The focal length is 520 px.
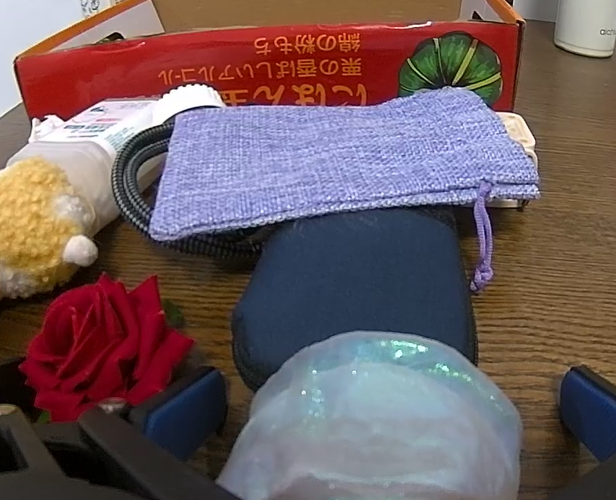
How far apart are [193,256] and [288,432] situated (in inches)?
5.60

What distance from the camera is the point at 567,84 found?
0.351 meters

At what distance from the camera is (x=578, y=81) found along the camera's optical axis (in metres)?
0.357

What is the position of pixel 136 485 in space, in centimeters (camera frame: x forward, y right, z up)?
(6.9, -2.7, -3.5)

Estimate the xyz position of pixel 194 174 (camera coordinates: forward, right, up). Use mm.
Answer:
(184, -42, 27)

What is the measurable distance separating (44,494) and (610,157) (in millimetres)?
301

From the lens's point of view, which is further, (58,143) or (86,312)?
(58,143)

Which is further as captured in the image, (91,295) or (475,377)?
(91,295)

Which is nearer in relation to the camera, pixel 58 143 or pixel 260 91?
pixel 58 143

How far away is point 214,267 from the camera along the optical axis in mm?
209

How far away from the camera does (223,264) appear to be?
209 mm

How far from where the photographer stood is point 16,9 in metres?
0.731

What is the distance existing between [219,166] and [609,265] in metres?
0.160

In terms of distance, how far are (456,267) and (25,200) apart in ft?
0.532

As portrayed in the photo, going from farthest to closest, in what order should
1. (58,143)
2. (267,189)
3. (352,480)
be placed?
(58,143) > (267,189) > (352,480)

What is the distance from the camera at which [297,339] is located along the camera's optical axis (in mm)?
130

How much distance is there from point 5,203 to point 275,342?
129 millimetres

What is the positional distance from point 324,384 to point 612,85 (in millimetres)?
383

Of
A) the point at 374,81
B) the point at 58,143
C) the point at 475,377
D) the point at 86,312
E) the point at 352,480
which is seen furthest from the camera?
the point at 374,81

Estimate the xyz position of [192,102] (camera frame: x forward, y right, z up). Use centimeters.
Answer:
(23.3, -5.6, 6.9)

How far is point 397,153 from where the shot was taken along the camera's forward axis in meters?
0.189

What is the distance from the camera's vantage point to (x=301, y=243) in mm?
158

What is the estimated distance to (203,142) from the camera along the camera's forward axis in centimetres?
20.2
